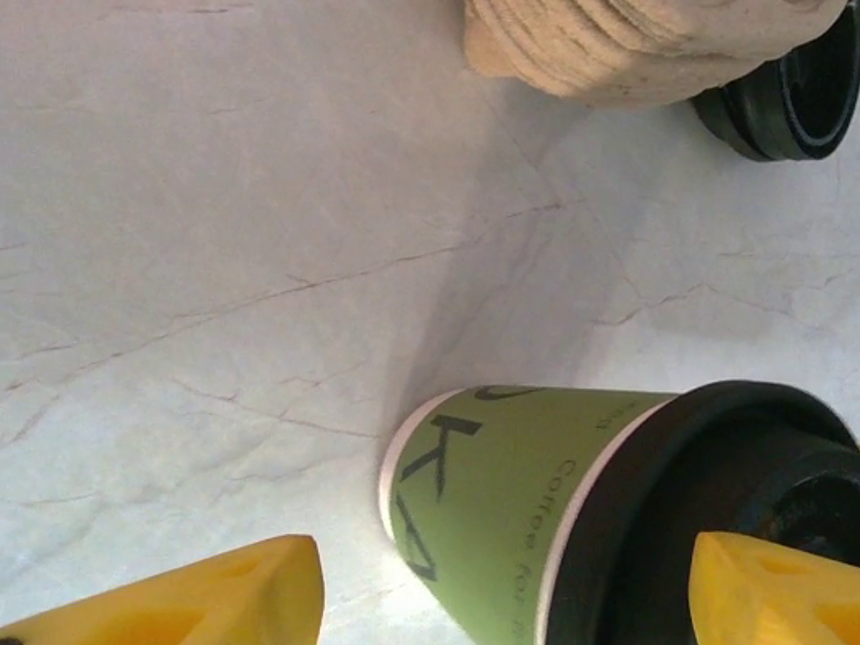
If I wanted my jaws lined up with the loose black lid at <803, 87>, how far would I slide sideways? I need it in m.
Right 0.131 m.
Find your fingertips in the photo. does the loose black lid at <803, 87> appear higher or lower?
Higher.
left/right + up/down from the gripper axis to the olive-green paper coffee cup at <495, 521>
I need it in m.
Left 0.002 m and down 0.022 m.
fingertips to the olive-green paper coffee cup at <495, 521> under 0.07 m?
Yes.
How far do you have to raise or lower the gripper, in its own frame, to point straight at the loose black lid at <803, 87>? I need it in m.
Up 0.044 m.
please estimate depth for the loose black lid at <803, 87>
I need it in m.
0.275 m.
